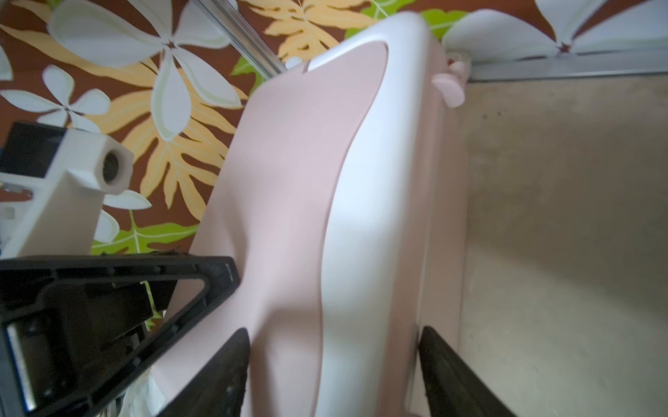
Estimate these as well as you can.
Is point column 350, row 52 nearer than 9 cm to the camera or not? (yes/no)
No.

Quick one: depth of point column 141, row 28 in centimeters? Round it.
About 37 cm.

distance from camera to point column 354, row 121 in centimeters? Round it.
About 11 cm.

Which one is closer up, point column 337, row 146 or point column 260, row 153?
Point column 337, row 146.

